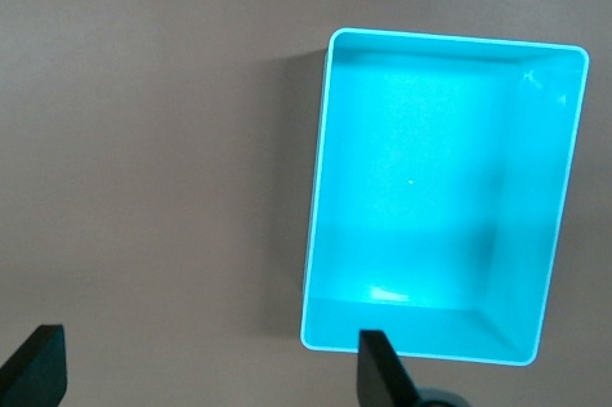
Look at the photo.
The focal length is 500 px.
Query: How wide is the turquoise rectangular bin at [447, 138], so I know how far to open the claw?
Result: 9.9 inches.
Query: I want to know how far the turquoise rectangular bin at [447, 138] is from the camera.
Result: 22.3 inches.
